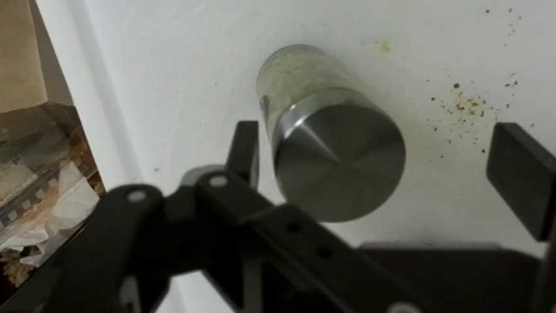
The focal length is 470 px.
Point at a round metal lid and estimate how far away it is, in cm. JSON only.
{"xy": [340, 157], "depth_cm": 15.7}
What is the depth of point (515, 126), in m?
0.15
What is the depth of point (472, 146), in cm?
26.8
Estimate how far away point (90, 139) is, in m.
0.24
